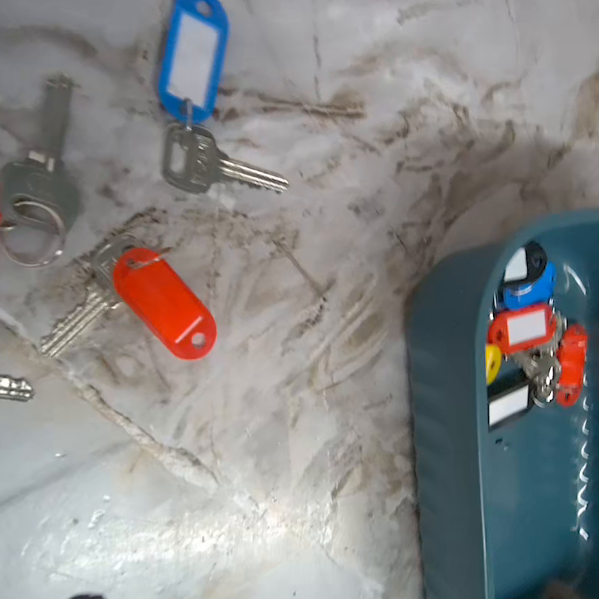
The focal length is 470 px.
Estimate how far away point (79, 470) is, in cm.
18.2
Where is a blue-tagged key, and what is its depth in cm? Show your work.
Pixel: (196, 41)
Opposite edges: (166, 51), (223, 62)
Span in the image = sqrt((223 - 166)^2 + (62 - 51)^2) = 58 px
Actual span ≈ 2.1 cm
Distance from the camera = focal length * actual span / span in the image = 470 * 2.1 / 58 = 17.0 cm
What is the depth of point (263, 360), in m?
0.211
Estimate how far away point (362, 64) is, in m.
0.218
